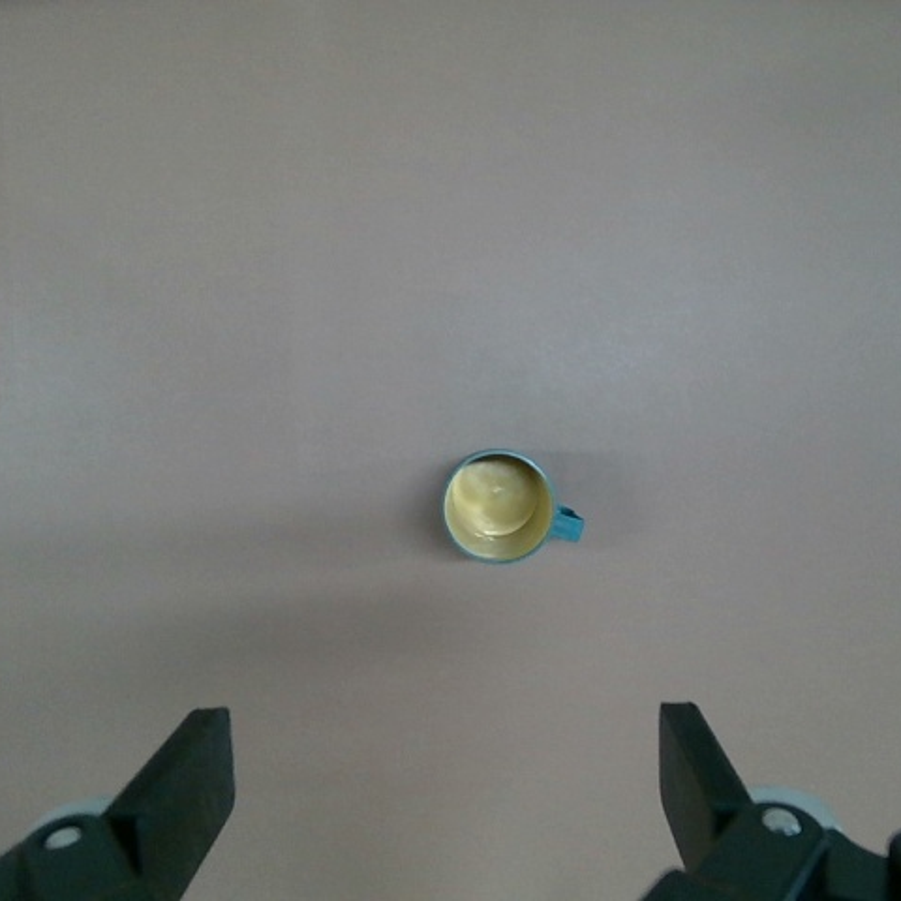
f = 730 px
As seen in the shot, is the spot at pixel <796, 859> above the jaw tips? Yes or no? no
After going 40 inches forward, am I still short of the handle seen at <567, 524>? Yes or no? no
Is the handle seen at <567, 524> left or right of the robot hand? right
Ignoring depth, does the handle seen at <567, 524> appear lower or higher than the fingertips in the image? higher
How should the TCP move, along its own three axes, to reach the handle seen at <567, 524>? 2.9 inches right, 1.9 inches down and 16.8 inches forward
